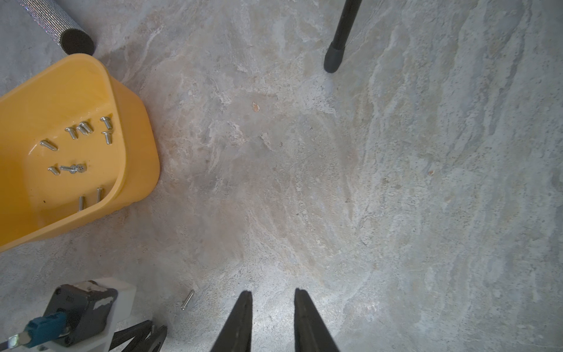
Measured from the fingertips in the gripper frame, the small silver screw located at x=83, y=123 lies 27.6 centimetres left, 3.6 centimetres up and 22.6 centimetres forward.
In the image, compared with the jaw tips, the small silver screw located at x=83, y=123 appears higher.
